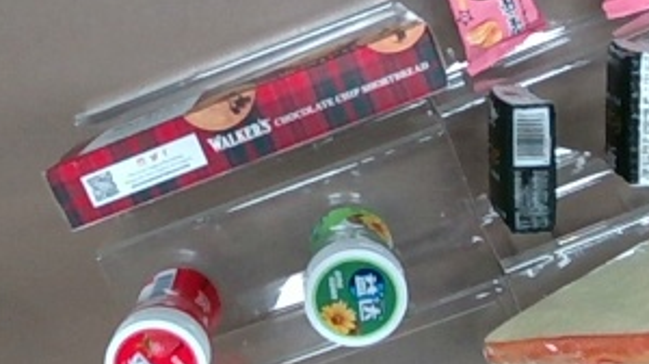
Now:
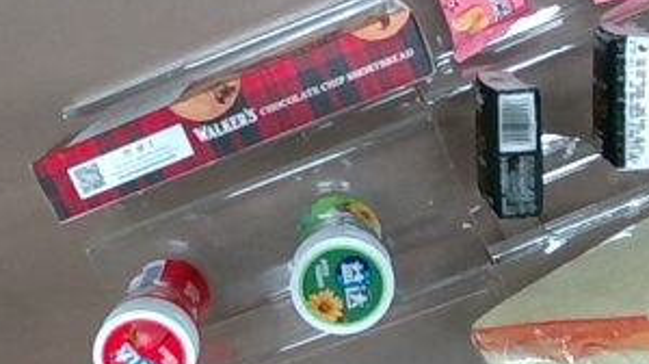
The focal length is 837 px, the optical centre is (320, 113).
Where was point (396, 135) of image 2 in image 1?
[408, 147]
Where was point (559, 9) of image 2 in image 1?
[571, 24]
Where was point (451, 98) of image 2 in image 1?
[464, 111]
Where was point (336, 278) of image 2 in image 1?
[350, 290]
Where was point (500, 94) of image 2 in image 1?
[515, 108]
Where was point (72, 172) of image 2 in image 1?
[85, 180]
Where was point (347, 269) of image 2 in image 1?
[360, 281]
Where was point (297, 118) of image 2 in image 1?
[311, 129]
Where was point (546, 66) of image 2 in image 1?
[559, 80]
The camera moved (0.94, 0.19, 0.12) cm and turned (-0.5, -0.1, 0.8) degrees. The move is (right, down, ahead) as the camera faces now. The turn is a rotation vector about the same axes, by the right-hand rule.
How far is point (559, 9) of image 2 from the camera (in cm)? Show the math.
Match in image 1: (571, 24)
Lens distortion: small
Without the rotation = (571, 24) rotated by (0.5, 0.1, -0.8) degrees = (572, 13)
Parallax in x = 572 - 559 = 13 px
Pixels from centre = 572 - 320 = 252 px
Depth = (focal length × move right - pixels from centre × move ahead) / parallax = (837 × 0.94 - 252 × 0.12) / 13 = (786.78 - 30.24) / 13 = 756.54 / 13 = 58.2 cm
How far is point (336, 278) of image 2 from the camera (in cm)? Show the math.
Match in image 1: (350, 290)
Lens distortion: small
Without the rotation = (350, 290) rotated by (0.5, 0.1, -0.8) degrees = (354, 282)
Parallax in x = 354 - 336 = 18 px
Pixels from centre = 354 - 320 = 34 px
Depth = (focal length × move right - pixels from centre × move ahead) / parallax = (837 × 0.94 - 34 × 0.12) / 18 = (786.78 - 4.08) / 18 = 782.7 / 18 = 43.5 cm
